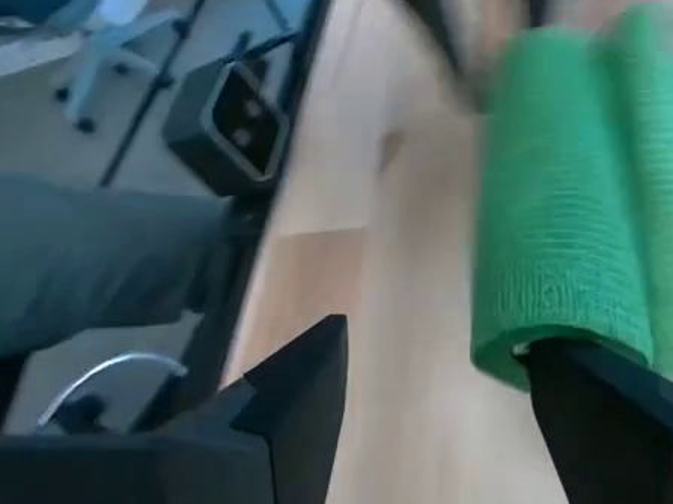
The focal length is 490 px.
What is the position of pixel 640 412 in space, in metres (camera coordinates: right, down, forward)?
(0.040, 0.021, 0.060)

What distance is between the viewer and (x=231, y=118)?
223mm

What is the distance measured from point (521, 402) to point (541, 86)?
0.093 m

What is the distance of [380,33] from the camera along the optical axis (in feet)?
0.939

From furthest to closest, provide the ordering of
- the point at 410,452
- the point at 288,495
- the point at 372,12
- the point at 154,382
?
1. the point at 372,12
2. the point at 154,382
3. the point at 410,452
4. the point at 288,495

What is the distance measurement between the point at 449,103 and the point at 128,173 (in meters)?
1.800

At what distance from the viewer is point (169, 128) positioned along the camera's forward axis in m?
0.215

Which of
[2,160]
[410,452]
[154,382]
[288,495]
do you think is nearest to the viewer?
[288,495]

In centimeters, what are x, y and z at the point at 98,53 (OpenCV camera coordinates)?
(-103.0, -87.0, 224.8)

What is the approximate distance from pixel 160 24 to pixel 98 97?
48.3 cm

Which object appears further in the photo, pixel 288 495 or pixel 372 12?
pixel 372 12

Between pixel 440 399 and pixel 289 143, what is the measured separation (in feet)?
0.535

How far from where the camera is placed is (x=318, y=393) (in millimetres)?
79

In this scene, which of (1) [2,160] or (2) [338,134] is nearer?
(2) [338,134]

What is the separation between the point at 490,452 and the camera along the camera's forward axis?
140mm

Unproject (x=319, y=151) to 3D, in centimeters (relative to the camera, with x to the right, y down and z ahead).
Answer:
(-0.8, -5.2, 25.1)

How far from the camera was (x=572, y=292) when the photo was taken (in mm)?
85

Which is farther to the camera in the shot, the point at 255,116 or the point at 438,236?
the point at 255,116

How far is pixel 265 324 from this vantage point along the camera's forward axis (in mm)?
205

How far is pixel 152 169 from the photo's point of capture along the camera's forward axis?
5.832 feet

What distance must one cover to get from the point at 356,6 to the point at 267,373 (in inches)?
11.71

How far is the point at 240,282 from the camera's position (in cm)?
22.5

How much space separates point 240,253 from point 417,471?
13.0 cm
